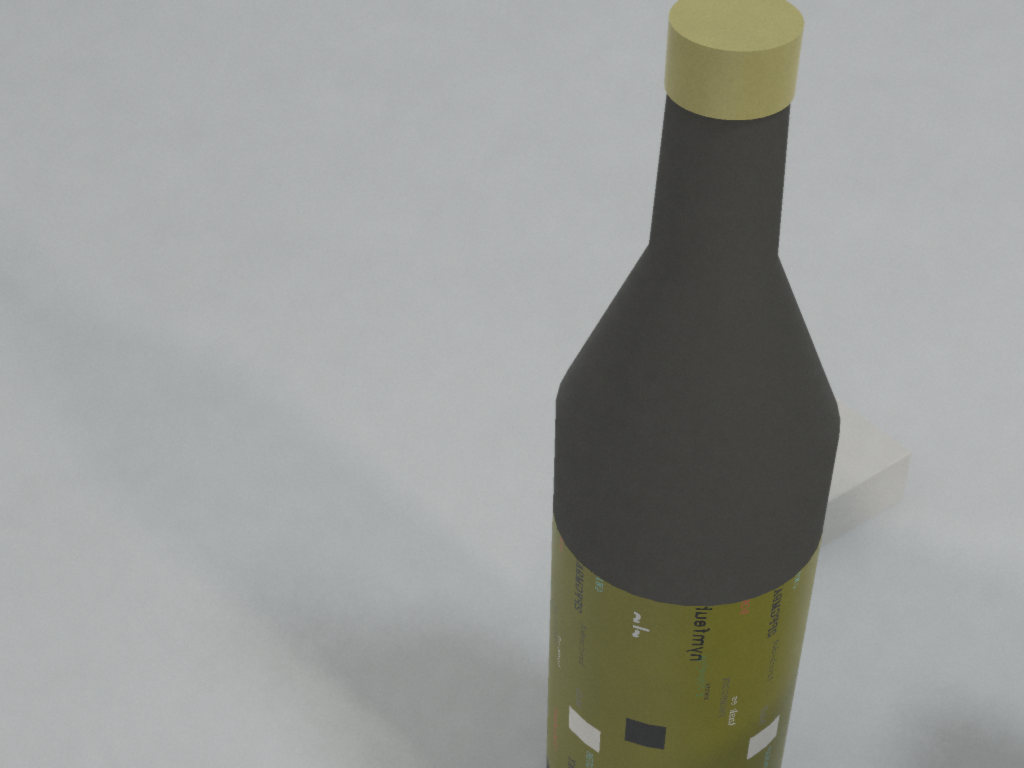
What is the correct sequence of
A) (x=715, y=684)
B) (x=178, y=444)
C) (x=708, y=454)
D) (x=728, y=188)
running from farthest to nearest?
(x=178, y=444) > (x=715, y=684) > (x=708, y=454) > (x=728, y=188)

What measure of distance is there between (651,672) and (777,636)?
0.119 feet

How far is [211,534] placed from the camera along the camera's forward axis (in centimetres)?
65.9

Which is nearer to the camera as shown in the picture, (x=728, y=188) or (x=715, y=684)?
(x=728, y=188)

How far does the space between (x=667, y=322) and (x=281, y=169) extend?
19.99 inches

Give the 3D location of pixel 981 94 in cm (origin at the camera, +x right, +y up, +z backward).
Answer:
(26.8, 16.6, -92.9)

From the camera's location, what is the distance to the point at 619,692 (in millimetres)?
460

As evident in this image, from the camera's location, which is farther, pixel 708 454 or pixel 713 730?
pixel 713 730

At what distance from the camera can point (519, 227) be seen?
82.6cm

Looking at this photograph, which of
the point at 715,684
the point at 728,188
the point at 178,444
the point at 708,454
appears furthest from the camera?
the point at 178,444

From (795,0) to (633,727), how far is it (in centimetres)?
66.2

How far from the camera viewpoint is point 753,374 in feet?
1.306

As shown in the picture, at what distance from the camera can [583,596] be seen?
17.64 inches

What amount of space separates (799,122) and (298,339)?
0.324 meters

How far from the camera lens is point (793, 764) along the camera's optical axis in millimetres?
573

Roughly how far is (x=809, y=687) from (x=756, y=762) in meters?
0.119

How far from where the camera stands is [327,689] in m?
0.598

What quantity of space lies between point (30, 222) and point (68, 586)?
10.27 inches

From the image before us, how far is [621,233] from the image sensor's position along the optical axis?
0.823m

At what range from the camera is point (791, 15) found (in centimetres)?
36.2

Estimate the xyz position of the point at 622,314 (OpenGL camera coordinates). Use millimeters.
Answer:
(28, 17, -408)

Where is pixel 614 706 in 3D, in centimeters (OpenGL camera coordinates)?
(2.9, -9.2, -46.5)
